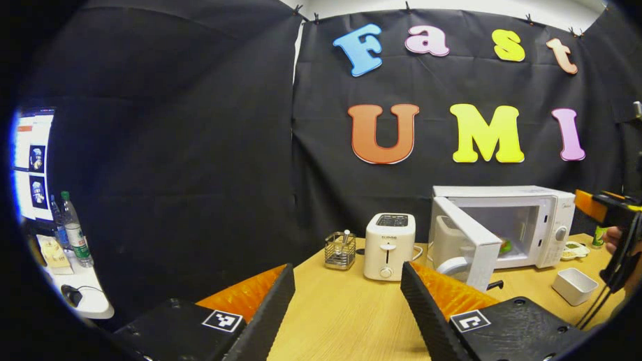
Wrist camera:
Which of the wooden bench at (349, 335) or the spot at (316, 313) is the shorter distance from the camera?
the wooden bench at (349, 335)
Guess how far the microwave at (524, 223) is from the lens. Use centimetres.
around 40.6 centimetres
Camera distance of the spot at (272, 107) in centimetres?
around 89.2 centimetres
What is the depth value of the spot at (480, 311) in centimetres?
around 5.9 centimetres
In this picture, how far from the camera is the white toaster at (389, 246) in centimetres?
around 44.8 centimetres
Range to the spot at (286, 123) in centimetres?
around 95.4 centimetres
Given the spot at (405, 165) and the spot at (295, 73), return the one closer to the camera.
the spot at (405, 165)
